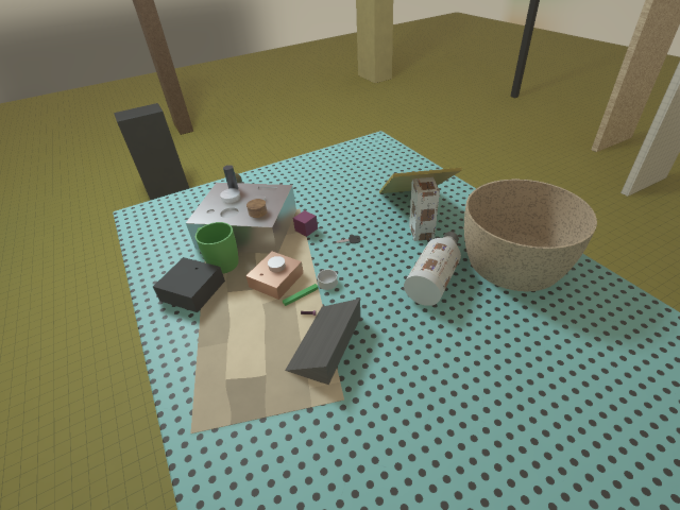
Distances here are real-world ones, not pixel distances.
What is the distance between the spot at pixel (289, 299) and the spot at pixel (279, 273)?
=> 2.1 in.
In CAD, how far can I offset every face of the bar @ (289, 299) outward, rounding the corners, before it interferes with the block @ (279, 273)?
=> 0.5 in.
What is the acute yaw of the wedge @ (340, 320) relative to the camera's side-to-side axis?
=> 68 degrees.
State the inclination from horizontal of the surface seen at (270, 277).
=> 1 degree.
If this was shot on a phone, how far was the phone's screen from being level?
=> 50 degrees.
